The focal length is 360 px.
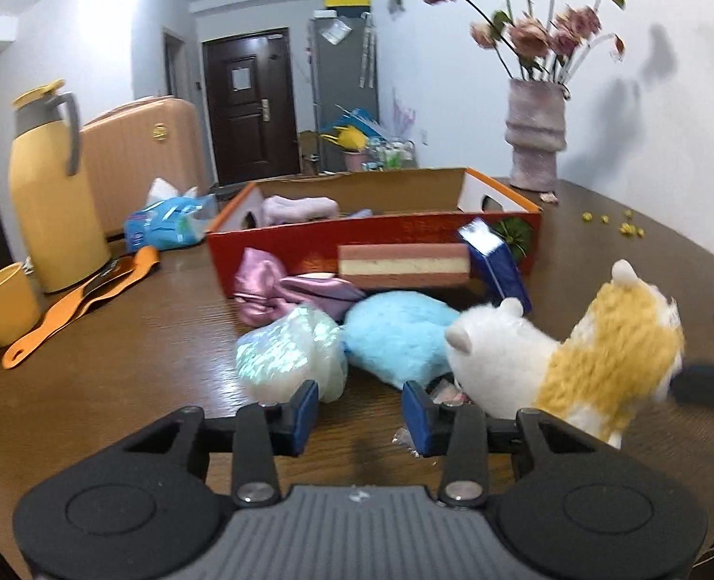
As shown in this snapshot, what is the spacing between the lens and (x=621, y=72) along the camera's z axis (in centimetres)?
50.2

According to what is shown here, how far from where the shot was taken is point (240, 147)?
4.349 meters

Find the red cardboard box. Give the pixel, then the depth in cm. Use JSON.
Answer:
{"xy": [315, 245], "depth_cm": 31.8}

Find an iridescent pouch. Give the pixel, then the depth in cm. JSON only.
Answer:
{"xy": [287, 355], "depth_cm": 18.4}

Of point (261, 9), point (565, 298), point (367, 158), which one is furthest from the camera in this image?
point (261, 9)

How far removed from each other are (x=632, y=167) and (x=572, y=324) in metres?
0.591

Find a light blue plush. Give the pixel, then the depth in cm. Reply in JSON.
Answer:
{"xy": [396, 336], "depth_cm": 21.8}

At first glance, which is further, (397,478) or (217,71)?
(217,71)

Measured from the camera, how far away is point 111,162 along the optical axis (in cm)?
49.3

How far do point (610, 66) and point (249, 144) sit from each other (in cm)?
456.0

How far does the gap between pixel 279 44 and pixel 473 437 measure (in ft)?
16.469

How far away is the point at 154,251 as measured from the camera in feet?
1.461

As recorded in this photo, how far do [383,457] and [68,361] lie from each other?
30.8 centimetres

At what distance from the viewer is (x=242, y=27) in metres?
3.529

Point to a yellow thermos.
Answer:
(54,193)

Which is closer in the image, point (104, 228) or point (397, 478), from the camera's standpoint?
point (397, 478)

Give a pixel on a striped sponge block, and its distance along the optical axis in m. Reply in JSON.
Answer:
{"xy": [403, 267], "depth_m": 0.259}

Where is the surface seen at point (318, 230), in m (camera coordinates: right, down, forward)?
(-0.034, -0.053, 0.310)

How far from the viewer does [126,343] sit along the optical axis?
281 mm

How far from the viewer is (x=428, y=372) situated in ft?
0.673

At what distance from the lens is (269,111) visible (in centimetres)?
419.3

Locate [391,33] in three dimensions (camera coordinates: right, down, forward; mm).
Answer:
(239, -1841, 2053)

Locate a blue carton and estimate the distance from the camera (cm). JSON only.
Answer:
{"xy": [496, 264], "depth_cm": 24.6}
